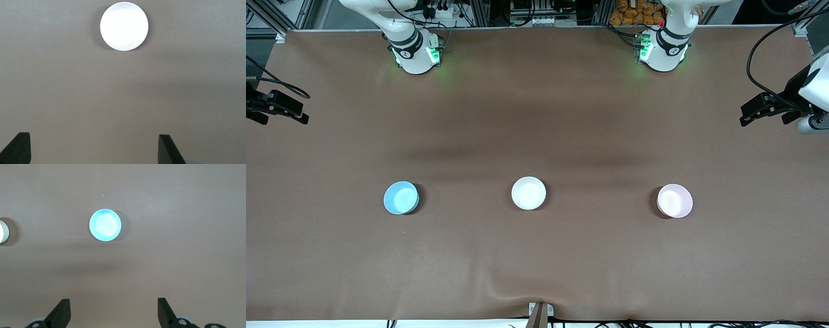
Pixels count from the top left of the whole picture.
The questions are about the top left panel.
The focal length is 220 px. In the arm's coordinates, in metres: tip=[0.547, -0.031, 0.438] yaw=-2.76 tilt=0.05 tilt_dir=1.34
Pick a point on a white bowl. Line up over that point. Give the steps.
White bowl: pixel (123, 26)
Where the gripper would land: (109, 66)
Error right in the picture ≈ 0.039 m
Error up in the picture ≈ 0.108 m
Picture right, in the arm's axes = (cos(yaw), sin(yaw)) = (cos(-2.76), sin(-2.76)) = (-0.928, -0.372)
Picture up, in the arm's axes = (-sin(yaw), cos(yaw)) = (0.372, -0.928)
Move = error right × picture right + error up × picture up = 0.039 × (-0.928, -0.372) + 0.108 × (0.372, -0.928) = (0.004, -0.115) m
New position = tip + move = (0.547, -0.031) + (0.004, -0.115) = (0.551, -0.146) m
Distance to move = √(0.004² + (-0.115)²) = 0.115 m
Lined up to begin with (within 0.02 m)? 0.115 ≥ 0.02, so no
